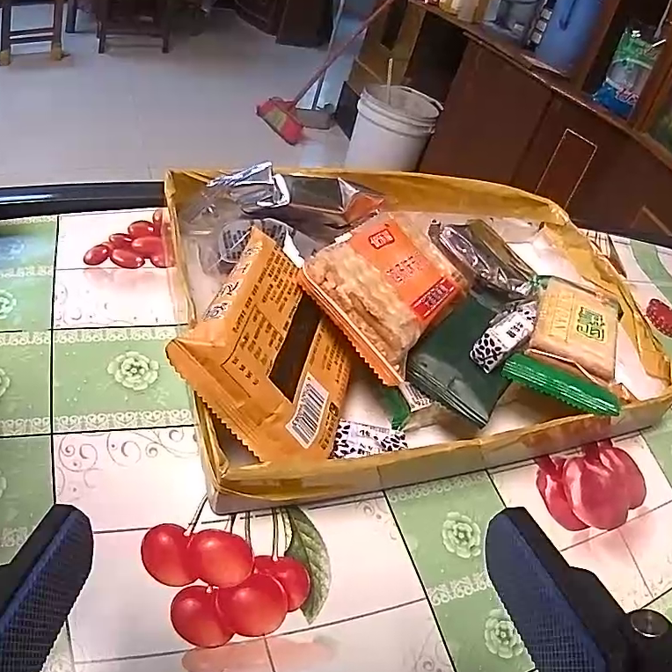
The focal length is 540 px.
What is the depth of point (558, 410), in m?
0.27
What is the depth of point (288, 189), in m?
0.27
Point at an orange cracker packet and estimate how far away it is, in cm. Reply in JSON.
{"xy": [269, 365], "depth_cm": 20.0}
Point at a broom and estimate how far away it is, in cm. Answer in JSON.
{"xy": [279, 111], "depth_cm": 216.7}
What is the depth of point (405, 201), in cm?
34.1
